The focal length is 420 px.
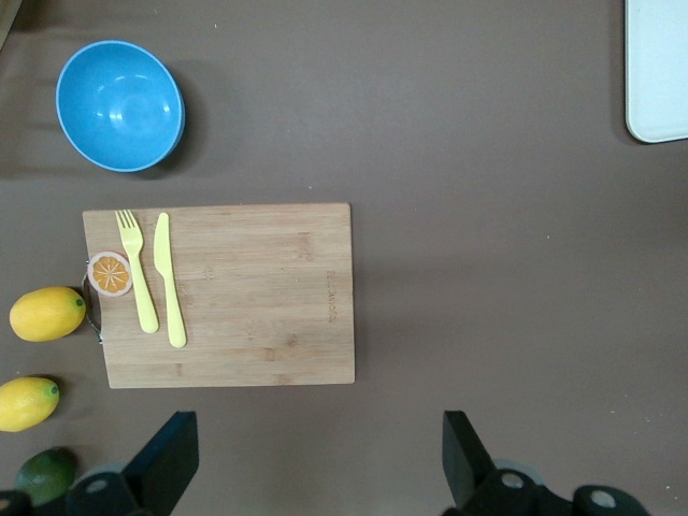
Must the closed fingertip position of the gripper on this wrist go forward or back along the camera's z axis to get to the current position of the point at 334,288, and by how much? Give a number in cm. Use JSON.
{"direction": "forward", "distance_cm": 36.7}

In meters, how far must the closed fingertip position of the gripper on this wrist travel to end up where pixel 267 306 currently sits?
0.383

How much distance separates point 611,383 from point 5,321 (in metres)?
0.827

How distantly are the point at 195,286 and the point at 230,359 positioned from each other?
10.8 cm

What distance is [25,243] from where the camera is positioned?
53.3cm

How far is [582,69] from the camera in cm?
49.3

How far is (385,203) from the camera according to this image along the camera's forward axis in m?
0.523

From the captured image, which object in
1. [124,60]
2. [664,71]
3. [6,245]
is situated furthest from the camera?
[6,245]

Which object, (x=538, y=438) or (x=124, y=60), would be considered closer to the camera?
(x=124, y=60)

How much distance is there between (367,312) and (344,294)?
43 mm

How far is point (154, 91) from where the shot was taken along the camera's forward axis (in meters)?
0.483

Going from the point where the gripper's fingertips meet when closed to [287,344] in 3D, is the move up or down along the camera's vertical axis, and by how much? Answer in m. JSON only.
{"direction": "down", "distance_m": 0.045}

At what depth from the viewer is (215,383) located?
21.95 inches

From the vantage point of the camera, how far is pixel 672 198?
20.57 inches

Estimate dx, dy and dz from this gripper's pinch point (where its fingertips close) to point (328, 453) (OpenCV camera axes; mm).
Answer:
(-17, 209, 427)

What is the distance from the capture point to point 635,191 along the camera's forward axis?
52.1cm

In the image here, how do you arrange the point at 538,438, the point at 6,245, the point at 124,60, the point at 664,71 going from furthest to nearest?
the point at 538,438 > the point at 6,245 > the point at 664,71 > the point at 124,60

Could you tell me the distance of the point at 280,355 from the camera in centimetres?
54.9

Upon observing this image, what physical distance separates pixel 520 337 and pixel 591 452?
0.692 feet

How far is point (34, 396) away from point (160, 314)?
7.54 inches

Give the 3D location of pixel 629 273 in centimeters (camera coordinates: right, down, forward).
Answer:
(36.9, 1.4, 54.1)

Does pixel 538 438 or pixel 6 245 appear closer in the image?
pixel 6 245

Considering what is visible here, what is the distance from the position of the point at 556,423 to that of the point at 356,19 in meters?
0.592

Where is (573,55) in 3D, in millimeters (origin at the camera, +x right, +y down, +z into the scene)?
(268, -246, 490)

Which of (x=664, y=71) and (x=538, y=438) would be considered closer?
(x=664, y=71)

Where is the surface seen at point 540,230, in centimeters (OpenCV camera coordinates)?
(24.6, -4.1, 53.1)

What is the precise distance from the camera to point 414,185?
1.704ft
